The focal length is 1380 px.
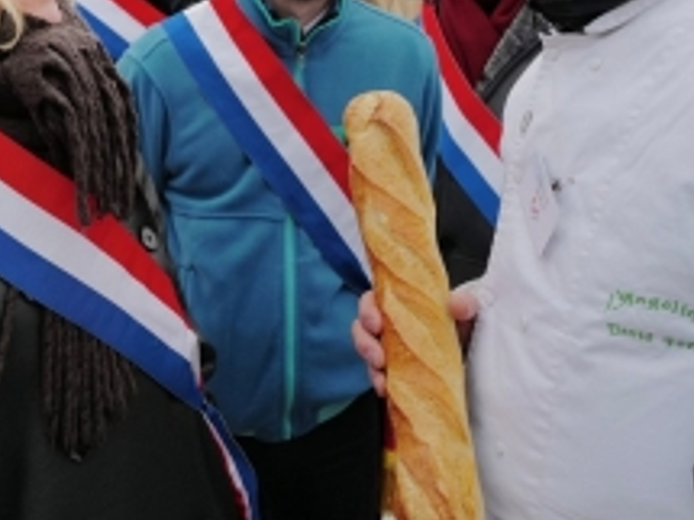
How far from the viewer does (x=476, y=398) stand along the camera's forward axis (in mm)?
2171

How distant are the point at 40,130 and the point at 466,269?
6.16 ft

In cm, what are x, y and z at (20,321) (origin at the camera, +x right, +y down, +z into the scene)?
(-45, 9, 188)

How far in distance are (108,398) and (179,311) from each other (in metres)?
0.23

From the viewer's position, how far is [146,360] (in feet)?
6.60

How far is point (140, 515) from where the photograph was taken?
6.48ft

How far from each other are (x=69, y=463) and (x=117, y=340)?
19cm

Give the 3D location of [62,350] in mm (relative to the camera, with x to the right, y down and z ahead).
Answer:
(-392, 127, 1896)

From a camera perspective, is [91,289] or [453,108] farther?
[453,108]

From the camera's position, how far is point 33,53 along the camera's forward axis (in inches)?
75.4

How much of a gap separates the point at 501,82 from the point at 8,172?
1820mm

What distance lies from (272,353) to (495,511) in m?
0.95

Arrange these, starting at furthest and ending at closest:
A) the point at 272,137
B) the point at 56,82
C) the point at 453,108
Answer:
1. the point at 453,108
2. the point at 272,137
3. the point at 56,82

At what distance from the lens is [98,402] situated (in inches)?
75.2

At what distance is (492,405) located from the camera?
212 centimetres

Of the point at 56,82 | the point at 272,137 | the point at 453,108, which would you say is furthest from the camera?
the point at 453,108

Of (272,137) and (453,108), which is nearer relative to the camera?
(272,137)

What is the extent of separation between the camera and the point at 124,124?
2007 mm

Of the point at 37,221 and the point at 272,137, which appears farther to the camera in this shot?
the point at 272,137

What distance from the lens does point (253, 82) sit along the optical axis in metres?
3.04

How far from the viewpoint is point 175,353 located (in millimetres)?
2066

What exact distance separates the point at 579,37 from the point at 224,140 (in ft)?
3.85

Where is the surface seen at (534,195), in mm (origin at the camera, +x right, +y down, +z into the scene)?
(261, -94, 2028)
